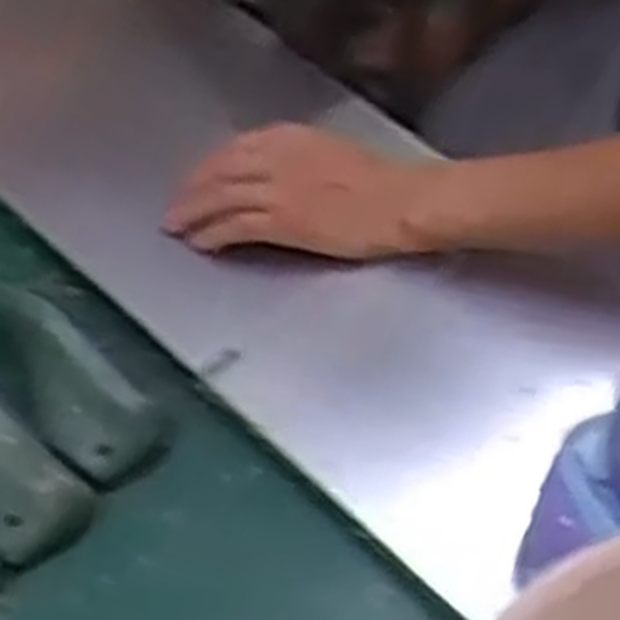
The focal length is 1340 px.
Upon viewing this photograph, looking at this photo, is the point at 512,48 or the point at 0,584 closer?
the point at 0,584

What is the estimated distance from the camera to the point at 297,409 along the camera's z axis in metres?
0.87

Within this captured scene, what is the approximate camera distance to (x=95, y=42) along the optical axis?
100.3 cm

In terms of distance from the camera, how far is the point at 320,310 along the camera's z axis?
0.87 meters

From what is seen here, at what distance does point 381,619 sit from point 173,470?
0.512 ft

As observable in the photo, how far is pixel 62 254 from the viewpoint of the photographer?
0.93 m

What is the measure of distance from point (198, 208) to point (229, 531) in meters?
0.22

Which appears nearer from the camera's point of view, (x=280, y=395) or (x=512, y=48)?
(x=280, y=395)

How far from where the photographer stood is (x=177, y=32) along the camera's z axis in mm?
1028

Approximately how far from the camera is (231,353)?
0.86 metres

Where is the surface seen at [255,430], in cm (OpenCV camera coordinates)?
(-3.5, 7.7, 86.2)

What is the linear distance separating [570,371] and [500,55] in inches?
13.44

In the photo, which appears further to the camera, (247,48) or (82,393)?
(247,48)

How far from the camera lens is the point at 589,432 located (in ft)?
2.57

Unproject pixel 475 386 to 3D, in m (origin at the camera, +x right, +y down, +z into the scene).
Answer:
(0.107, 0.050, 0.881)

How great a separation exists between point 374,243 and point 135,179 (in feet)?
0.68

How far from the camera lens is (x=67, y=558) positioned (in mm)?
789

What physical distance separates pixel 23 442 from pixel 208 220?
197mm

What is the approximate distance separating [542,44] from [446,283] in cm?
28.9

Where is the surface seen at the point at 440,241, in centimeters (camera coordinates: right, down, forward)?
(8.7, -4.5, 91.5)

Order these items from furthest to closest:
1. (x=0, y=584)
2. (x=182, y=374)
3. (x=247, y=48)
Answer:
(x=247, y=48), (x=182, y=374), (x=0, y=584)

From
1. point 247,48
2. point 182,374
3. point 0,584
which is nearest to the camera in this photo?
point 0,584

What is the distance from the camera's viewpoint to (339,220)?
0.90m
